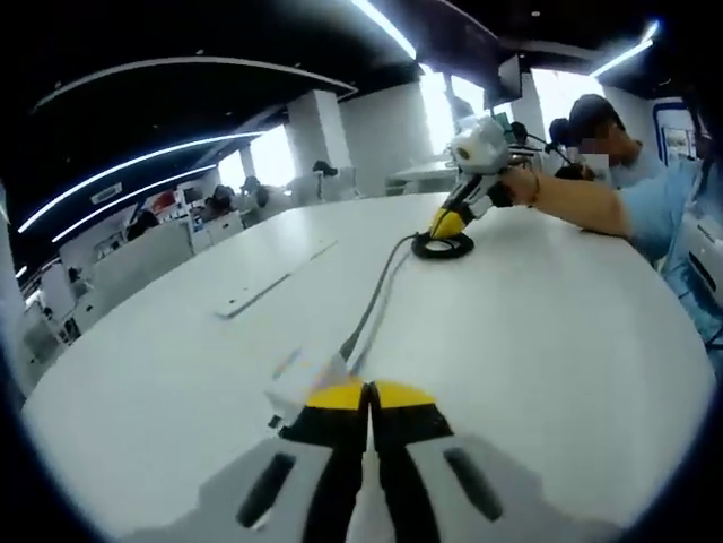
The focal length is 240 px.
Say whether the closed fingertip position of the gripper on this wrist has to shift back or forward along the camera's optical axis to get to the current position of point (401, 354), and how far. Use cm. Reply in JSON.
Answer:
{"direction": "forward", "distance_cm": 4.8}

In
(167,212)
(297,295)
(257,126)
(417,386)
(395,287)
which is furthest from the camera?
(257,126)

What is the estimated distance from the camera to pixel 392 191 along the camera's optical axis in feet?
8.516

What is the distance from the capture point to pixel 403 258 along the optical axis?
13.16 inches

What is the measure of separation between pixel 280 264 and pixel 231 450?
340mm

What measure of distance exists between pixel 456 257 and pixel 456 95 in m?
0.898

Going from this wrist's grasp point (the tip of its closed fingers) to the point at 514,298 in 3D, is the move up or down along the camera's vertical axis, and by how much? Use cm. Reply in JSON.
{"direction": "up", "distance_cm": 2.5}

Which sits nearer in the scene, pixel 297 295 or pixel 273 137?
pixel 297 295

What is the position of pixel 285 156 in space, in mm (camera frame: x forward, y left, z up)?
(4811, 1835, 2638)

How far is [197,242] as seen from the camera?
181.6cm

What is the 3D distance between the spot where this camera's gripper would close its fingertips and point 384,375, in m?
0.043

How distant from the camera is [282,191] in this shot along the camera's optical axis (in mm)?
2318

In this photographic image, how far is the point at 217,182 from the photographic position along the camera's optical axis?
5.166 m

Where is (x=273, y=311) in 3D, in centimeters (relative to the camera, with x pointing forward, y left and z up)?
(26.8, 10.9, -4.7)

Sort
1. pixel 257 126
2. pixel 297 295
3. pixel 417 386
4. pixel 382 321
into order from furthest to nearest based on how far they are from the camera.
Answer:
pixel 257 126
pixel 297 295
pixel 382 321
pixel 417 386

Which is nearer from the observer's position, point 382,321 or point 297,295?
point 382,321

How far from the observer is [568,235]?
0.287 m

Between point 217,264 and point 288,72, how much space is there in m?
3.951

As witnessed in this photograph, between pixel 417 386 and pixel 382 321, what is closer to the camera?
pixel 417 386

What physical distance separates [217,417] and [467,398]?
0.590ft

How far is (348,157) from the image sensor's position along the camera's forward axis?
4.713m

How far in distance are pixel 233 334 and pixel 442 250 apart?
28.1cm

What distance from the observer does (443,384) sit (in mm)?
138

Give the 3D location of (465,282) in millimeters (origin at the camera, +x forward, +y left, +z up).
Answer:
(244, -110, -11)

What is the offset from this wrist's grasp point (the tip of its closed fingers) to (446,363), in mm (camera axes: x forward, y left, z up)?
(29, -60, -14)

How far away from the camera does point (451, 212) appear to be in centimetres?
31.8

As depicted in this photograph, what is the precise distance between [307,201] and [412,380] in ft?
7.511
